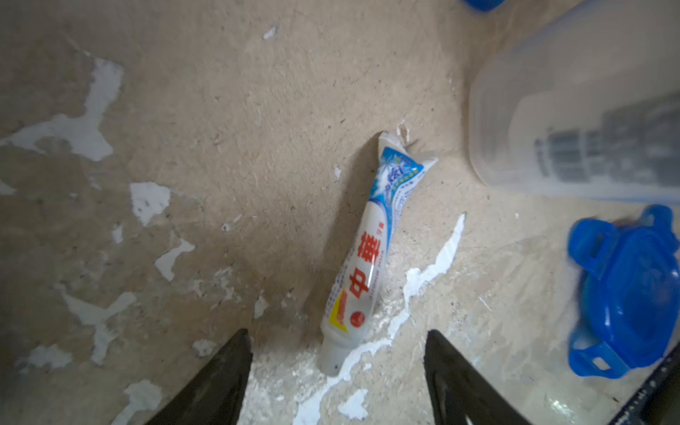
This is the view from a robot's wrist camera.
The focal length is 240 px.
(1) With depth held fixed, what translation aligns the gripper with the lid at (x=334, y=353)? Reply in plain English.
Solution: The end effector points straight at the lid at (x=334, y=353) after shifting 0.2 centimetres to the left and 0.7 centimetres down.
(2) distance left right from fingers to the small toothpaste tube at (x=402, y=169)? Reply in plain English.
Solution: The left-right offset of the small toothpaste tube at (x=402, y=169) with respect to the end effector is 2.7 centimetres to the right.
(3) how much further does the gripper need to advance to be level with the small toothpaste tube at (x=402, y=169)
Reply in plain English.
Solution: To be level with the small toothpaste tube at (x=402, y=169), the gripper must still advance 3.3 centimetres.
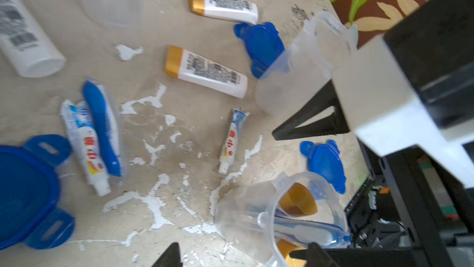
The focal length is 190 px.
(4) With depth held fixed, what translation aligns the gripper with the toothpaste tube at (x=75, y=114)? Reply in plain English.
Solution: The end effector points straight at the toothpaste tube at (x=75, y=114) after shifting 17.7 centimetres to the left and 2.4 centimetres up.
(5) distance left right from fingers to the blue lid at (x=260, y=35)? Reply in plain English.
Solution: The left-right offset of the blue lid at (x=260, y=35) with respect to the end effector is 3.0 centimetres to the right.
(6) how much further does the gripper need to advance to be level with the toothpaste tube at (x=75, y=114)
Reply in plain English.
Solution: To be level with the toothpaste tube at (x=75, y=114), the gripper must still advance 13.1 centimetres.
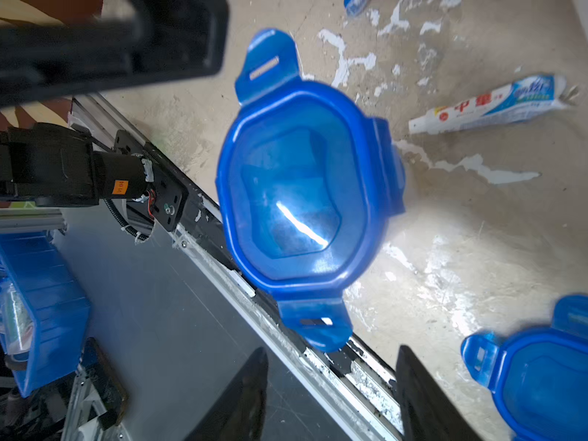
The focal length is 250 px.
(7) With depth held fixed, what translation aligns the gripper with the toothpaste tube at (x=526, y=98)? Reply in plain English.
Solution: The end effector points straight at the toothpaste tube at (x=526, y=98) after shifting 13.4 centimetres to the right and 8.1 centimetres up.
(8) distance left right from fingers to the blue lid at (x=310, y=176)? Reply in plain English.
Solution: The left-right offset of the blue lid at (x=310, y=176) with respect to the end effector is 0.8 centimetres to the left.
(9) how much further does the gripper need to advance to be level with the toothpaste tube at (x=526, y=98)
Reply in plain English.
Solution: To be level with the toothpaste tube at (x=526, y=98), the gripper must still advance 12.6 centimetres.
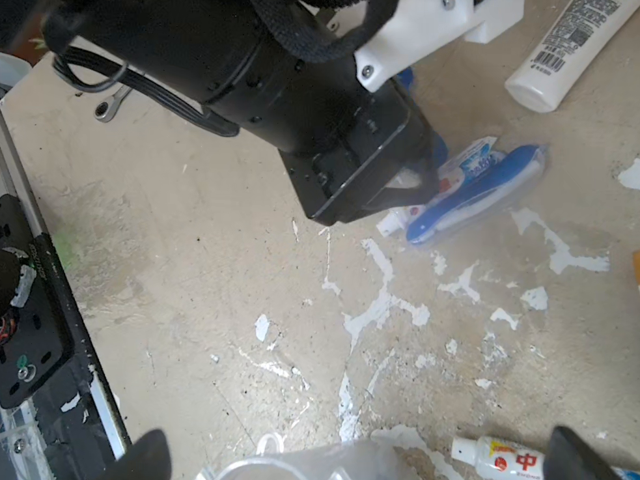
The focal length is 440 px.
(10) With depth held fixed, what translation aligns the gripper with the toothpaste tube at (x=506, y=461)? Reply in plain English.
Solution: The end effector points straight at the toothpaste tube at (x=506, y=461) after shifting 8.1 centimetres to the right and 13.2 centimetres down.
(11) how much further does the gripper need to advance to be level with the toothpaste tube at (x=506, y=461)
Reply in plain English.
Solution: To be level with the toothpaste tube at (x=506, y=461), the gripper must still advance 9.1 centimetres.
